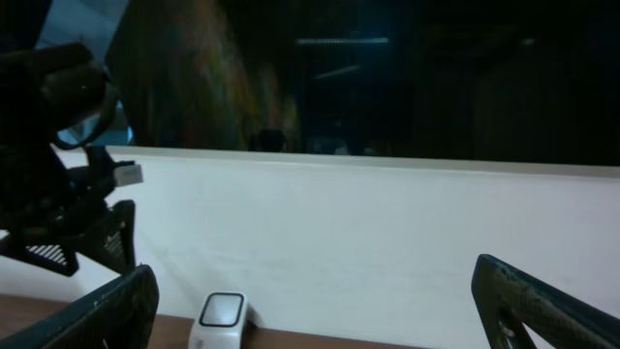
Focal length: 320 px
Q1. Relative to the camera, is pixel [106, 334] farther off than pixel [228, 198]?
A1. no

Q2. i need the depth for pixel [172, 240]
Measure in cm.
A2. 70.7 cm

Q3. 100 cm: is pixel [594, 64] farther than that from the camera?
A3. no

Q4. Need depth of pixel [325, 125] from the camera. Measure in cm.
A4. 69.1 cm

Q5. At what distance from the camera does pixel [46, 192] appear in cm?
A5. 27.2 cm

